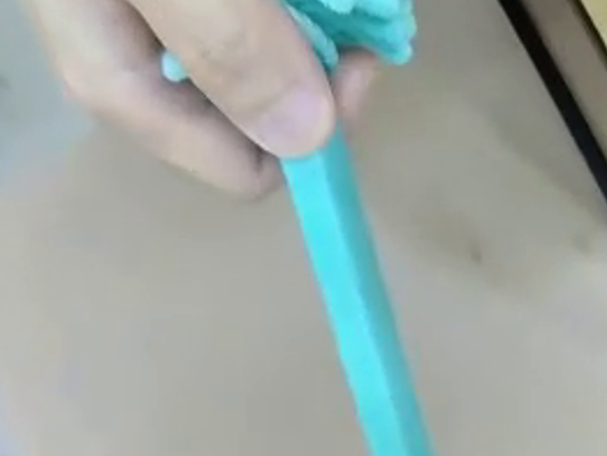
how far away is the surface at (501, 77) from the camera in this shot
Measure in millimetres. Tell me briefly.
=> 456 millimeters from the camera.
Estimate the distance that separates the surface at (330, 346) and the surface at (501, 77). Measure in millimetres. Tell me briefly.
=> Around 179 millimeters, point to point.
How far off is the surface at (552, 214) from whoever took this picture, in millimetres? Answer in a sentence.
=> That's 444 millimeters.
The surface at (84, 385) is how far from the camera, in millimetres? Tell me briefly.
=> 501 millimeters from the camera.
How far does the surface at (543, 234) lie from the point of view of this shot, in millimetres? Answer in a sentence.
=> It's 445 millimeters away.
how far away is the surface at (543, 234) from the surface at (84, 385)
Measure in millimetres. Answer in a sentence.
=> It comes to 288 millimeters.
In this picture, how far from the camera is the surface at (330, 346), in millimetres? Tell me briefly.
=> About 467 millimeters.
